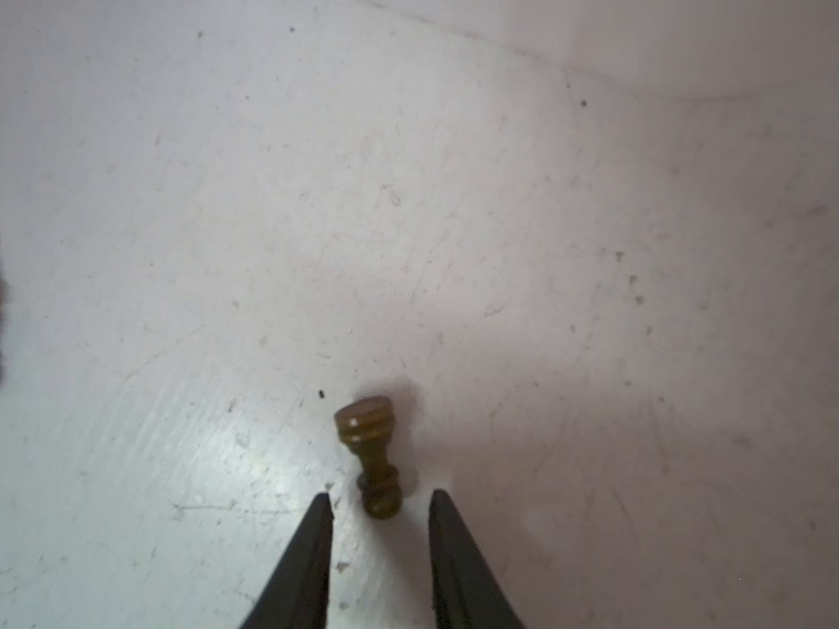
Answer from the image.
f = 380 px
Q: I need to point straight at the bronze pawn near (373, 457). How much left/right, how much up/down, in metres? Leave out the unit. Positive means left and down.
A: [+0.003, -0.007]
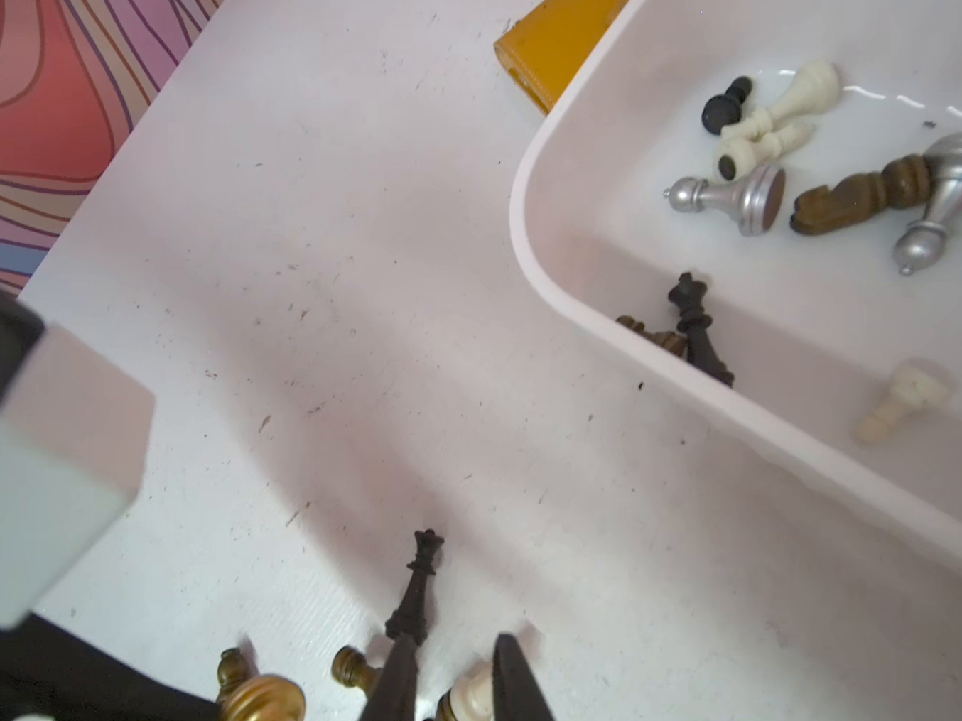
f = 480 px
Q: I need to point straight at the white knight near (472, 697). How much left/right, how much up/down, in metres? Leave out the unit. Count left and down as positive.
A: [-0.005, +0.089]
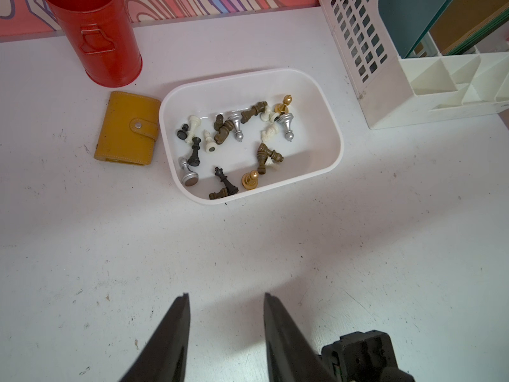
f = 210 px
Q: I need to point straight at the storage box near (335, 138). How much left/right, how much up/down, in metres? Leave out the unit. Use signs: + is left and down.
A: [-0.163, -0.006]
